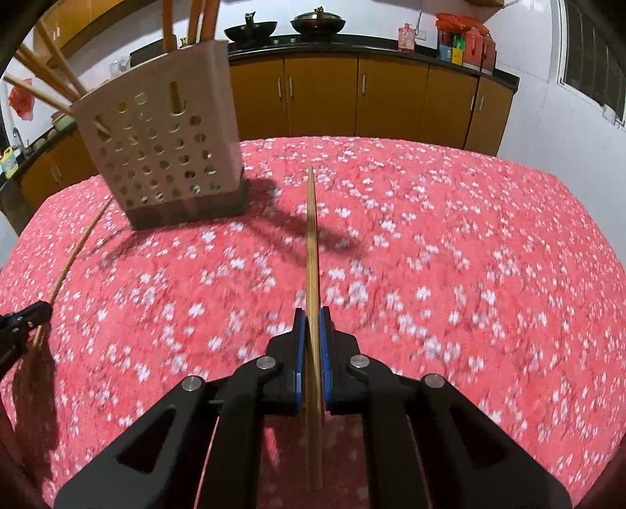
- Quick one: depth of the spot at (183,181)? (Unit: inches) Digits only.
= 6.6
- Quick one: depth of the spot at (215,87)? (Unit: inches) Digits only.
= 4.7
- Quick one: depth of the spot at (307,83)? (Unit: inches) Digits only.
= 40.0
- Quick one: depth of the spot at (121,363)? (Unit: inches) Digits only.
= 4.3
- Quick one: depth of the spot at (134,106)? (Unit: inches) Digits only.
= 4.2
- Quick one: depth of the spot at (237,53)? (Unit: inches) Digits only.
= 34.0
